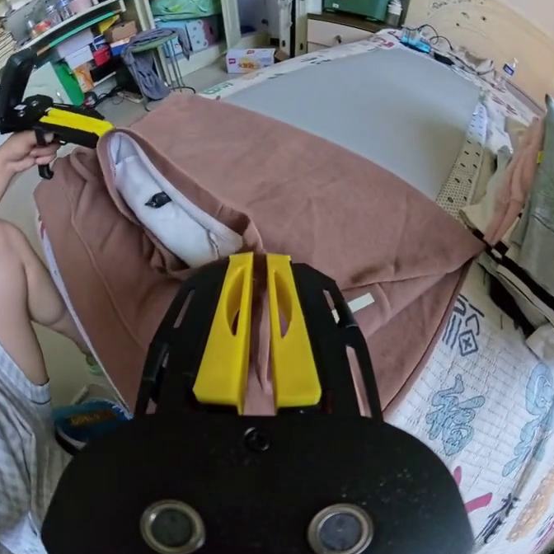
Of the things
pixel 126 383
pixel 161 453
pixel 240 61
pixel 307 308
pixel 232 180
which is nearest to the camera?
pixel 161 453

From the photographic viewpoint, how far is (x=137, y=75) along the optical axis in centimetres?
109.7

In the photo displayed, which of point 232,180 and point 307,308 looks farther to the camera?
point 232,180

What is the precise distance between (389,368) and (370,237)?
0.14 meters

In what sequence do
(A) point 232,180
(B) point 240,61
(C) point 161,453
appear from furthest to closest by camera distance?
(B) point 240,61, (A) point 232,180, (C) point 161,453

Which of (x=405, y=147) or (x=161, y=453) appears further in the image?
(x=405, y=147)

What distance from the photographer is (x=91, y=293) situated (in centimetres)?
22.3

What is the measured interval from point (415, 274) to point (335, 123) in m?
0.32

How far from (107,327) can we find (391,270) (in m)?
0.31

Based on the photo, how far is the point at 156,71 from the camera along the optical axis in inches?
48.41

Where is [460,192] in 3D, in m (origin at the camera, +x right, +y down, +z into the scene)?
(0.323, -0.140, 0.318)

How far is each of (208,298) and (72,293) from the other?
270 mm

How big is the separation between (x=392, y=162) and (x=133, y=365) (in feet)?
1.50

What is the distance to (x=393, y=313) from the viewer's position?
21.6 cm

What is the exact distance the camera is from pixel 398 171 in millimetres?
323

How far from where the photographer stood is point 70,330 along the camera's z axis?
0.46 meters

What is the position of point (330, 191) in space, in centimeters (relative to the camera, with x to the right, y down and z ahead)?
(6.5, -10.1, 26.2)

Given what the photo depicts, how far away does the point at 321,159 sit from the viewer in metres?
0.29

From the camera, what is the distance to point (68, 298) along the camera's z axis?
226 millimetres

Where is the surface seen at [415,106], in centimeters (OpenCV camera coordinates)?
(35.9, -41.7, 43.0)

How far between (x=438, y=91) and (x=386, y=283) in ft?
2.56

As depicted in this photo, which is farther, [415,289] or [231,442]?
[415,289]

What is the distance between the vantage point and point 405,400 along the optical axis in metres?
0.21
